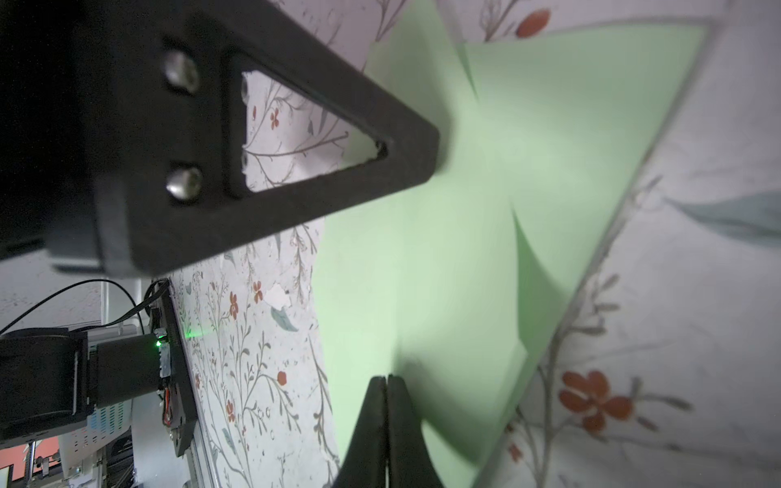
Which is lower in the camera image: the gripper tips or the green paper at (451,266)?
the gripper tips
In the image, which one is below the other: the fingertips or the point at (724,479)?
the point at (724,479)
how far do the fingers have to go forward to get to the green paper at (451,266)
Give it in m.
approx. 0.01 m
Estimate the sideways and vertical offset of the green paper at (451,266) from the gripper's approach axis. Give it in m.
right 0.02 m and up 0.04 m
